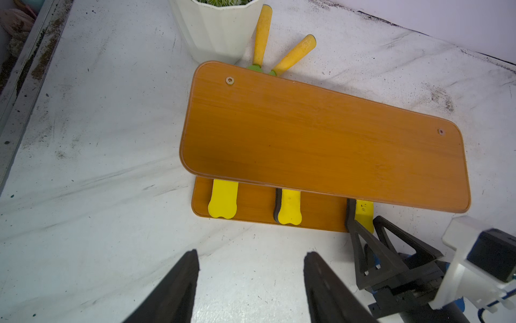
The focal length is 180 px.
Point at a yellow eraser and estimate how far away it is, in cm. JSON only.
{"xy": [223, 202], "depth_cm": 25.1}
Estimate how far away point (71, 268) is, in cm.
22.6
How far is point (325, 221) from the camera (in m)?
0.298
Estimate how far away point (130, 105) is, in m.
0.278
